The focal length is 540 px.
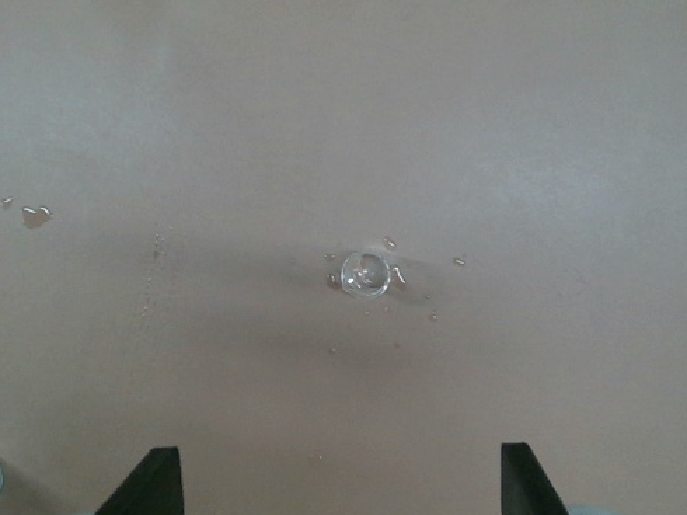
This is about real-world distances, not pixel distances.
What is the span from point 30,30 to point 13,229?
0.803 feet

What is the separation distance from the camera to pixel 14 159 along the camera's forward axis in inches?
27.40

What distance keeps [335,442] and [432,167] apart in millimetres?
338

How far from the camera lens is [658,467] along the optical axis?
571 mm

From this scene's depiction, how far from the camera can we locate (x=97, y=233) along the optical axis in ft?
2.234

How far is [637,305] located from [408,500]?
340mm

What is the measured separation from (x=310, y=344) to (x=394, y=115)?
0.911ft

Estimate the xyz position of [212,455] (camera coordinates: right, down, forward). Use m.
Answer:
(-0.159, 0.241, 0.673)

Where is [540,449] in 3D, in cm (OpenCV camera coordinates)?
(22.1, 21.6, 59.5)

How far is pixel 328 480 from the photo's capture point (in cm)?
64.6

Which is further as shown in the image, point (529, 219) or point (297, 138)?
point (297, 138)

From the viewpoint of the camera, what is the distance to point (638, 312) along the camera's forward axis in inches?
22.16

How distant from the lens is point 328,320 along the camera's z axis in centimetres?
63.1

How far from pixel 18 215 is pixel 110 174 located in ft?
0.445

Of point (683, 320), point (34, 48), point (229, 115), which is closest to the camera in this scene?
point (683, 320)

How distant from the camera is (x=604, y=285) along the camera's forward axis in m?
0.568

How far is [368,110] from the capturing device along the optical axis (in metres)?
0.603

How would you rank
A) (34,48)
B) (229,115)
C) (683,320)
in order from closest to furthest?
1. (683,320)
2. (229,115)
3. (34,48)

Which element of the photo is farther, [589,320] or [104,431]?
[104,431]

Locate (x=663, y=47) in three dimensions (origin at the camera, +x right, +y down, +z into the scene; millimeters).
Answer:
(333, -219, 538)

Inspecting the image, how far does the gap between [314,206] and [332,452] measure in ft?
0.948

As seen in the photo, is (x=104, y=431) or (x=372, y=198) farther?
(x=104, y=431)

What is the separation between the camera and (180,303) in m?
0.666
